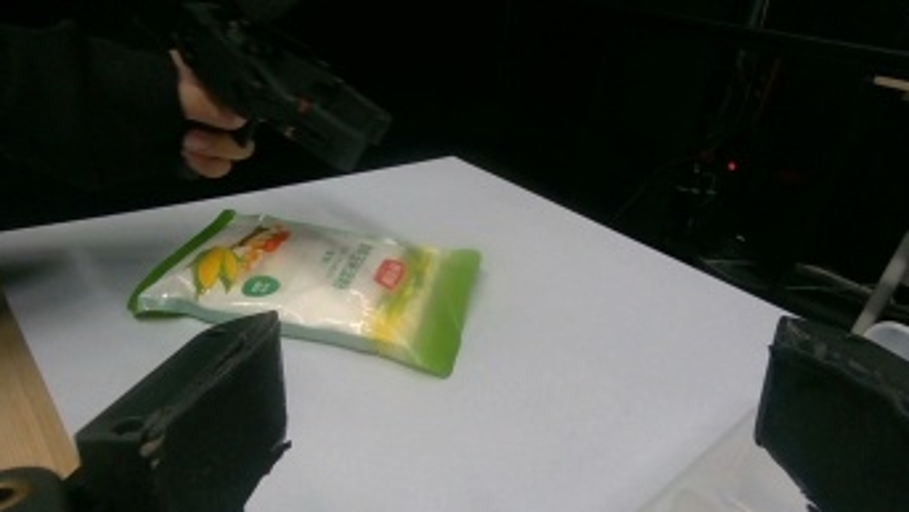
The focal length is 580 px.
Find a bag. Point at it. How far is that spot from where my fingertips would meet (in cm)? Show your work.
Where the fingertips would meet: at (508, 351), depth ≈ 11.2 cm
Bag: at (314, 285), depth ≈ 40.1 cm
Forward = object depth − fingertip depth = 40.1 − 11.2 = 28.9 cm
Right of the fingertips ≈ -11.2 cm
Down from the fingertips ≈ -2.9 cm
Distance = √(forward² + right² + down²) = √(28.9² + (-11.2)² + (-2.9)²) = 31.1 cm
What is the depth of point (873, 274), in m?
2.011
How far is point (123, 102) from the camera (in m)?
0.336
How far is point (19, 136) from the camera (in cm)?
32.3
